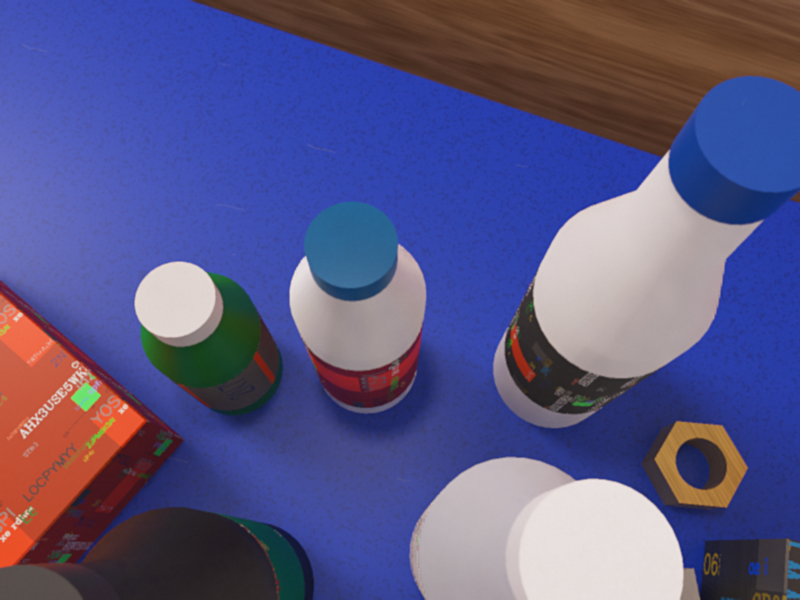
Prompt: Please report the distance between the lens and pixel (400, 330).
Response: 26.5cm

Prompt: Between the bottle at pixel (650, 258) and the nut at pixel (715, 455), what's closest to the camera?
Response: the bottle

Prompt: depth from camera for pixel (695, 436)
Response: 35.0cm

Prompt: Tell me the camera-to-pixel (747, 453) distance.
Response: 36.8cm

